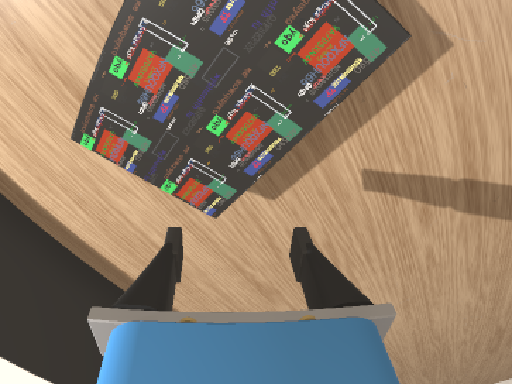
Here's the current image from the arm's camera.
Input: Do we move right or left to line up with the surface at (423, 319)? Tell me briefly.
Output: Right, that's it.
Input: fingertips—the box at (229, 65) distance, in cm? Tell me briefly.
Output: I'd put it at 7.5 cm.
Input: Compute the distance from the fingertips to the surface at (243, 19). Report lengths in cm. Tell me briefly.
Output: approx 9.2 cm
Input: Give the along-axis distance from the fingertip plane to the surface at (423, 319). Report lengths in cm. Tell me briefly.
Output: About 11.2 cm along the axis.
